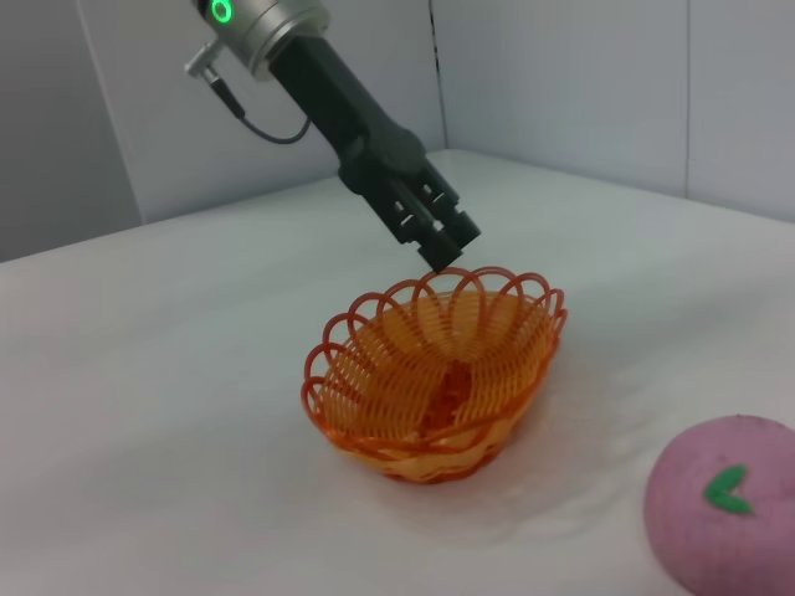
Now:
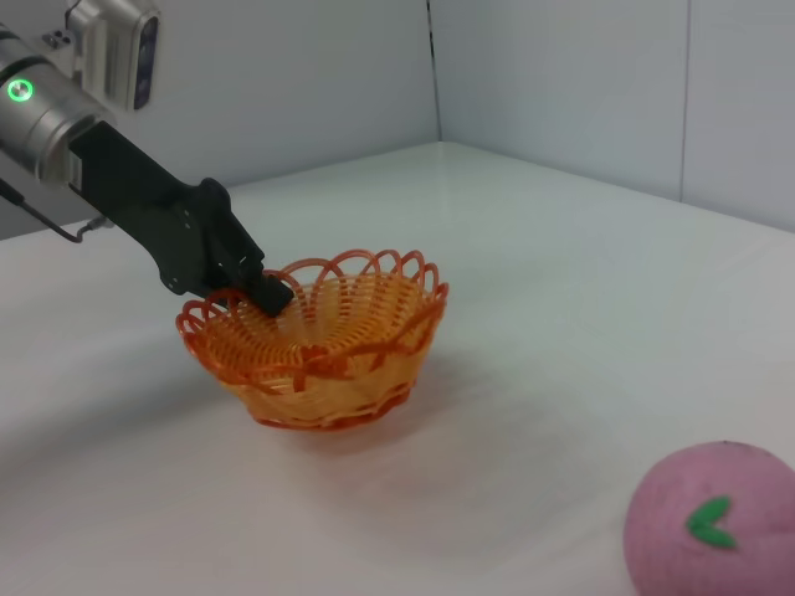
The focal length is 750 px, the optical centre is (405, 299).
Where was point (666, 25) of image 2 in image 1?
[667, 27]
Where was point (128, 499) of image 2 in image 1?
[166, 492]
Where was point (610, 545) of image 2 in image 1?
[631, 521]
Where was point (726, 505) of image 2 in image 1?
[741, 474]
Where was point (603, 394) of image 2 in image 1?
[618, 382]
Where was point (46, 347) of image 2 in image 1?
[75, 353]
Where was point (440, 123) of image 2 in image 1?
[446, 130]
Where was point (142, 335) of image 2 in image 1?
[167, 340]
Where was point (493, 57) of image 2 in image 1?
[498, 63]
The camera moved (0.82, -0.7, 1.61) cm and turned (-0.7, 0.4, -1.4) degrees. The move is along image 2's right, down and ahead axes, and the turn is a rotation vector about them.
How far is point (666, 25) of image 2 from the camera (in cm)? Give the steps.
Same point in image 1: (667, 27)
Lens distortion: small
With the camera's turn undone = (667, 27) rotated by (0.7, -0.4, 1.4) degrees = (669, 24)
Parallax in x = 669 − 666 = 3 px, too small to triangulate
Estimated depth ≈ 64.7 cm
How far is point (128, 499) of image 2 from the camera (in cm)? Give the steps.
Same point in image 1: (166, 492)
Lens distortion: small
With the camera's turn undone = (166, 492) rotated by (0.7, -0.4, 1.4) degrees = (156, 477)
Parallax in x = 156 − 128 = 28 px
Pixels from centre = 156 − 405 = -249 px
Depth = (focal length × move right − pixels from centre × move ahead) / parallax = (750 × 0.82 − (-249) × 1.61) / 28 = (615 − (-400.89)) / 28 = 1015.89 / 28 = 36.3 cm
